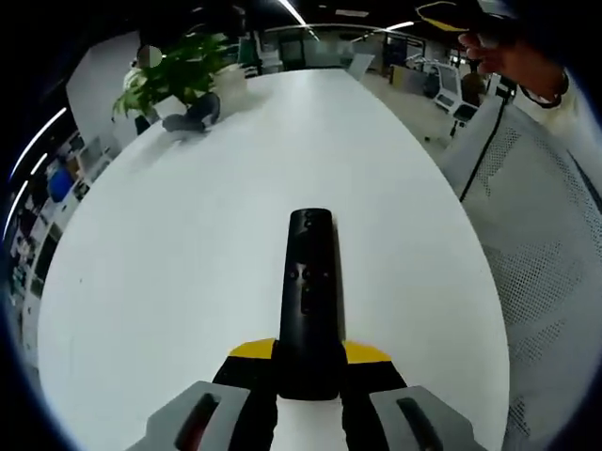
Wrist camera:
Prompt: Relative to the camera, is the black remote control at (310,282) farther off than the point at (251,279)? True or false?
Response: false

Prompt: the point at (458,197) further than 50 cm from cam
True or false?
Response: false

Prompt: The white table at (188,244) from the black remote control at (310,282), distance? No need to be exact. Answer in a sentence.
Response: Taking depth into account, the white table at (188,244) and the black remote control at (310,282) are 15 cm apart.

